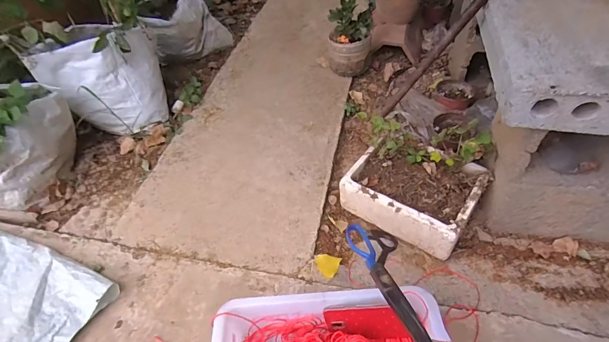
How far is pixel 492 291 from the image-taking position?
30.56 inches

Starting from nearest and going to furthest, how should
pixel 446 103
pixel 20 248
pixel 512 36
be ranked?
pixel 512 36, pixel 20 248, pixel 446 103

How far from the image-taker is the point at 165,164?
3.570ft

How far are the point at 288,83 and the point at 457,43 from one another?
639 mm

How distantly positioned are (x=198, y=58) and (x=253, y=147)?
641 millimetres

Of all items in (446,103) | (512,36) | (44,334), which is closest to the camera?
(512,36)

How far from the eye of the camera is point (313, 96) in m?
1.26

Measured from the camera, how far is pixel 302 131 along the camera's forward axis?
1147 mm

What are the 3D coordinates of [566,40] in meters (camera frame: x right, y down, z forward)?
(0.493, -0.246, 0.644)

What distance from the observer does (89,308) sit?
2.505 ft

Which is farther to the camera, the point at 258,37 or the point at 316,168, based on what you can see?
the point at 258,37

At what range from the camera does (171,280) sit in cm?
82.9

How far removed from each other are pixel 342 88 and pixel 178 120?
588mm

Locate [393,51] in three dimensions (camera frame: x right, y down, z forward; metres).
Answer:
(0.376, -0.508, 1.463)

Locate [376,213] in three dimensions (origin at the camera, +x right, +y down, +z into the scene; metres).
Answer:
(0.182, 0.106, 0.875)

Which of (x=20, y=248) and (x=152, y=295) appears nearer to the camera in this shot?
(x=152, y=295)

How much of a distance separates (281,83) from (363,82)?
0.31m

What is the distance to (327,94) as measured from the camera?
1251 mm

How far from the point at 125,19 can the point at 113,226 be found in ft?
2.10

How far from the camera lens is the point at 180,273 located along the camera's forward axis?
2.764ft

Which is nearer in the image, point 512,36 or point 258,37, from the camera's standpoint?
point 512,36

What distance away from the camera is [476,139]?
80.0 cm

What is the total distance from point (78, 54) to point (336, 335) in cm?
105.9
